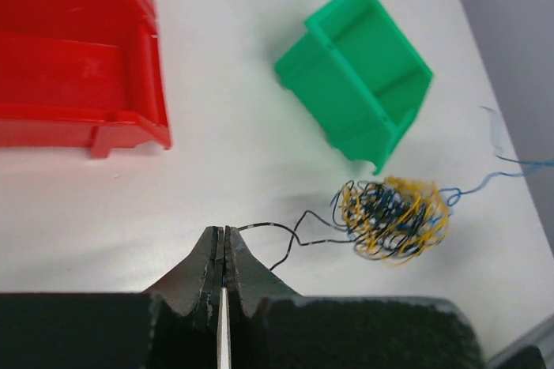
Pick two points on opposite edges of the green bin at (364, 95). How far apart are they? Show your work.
Actual size ≈ 13.1 cm
Edges: (315, 118), (408, 42)
Size in pixels = √((408 − 315)² + (118 − 42)²) = 120 px
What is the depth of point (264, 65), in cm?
38.9
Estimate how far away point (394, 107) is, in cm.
42.9
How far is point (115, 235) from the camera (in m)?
0.281
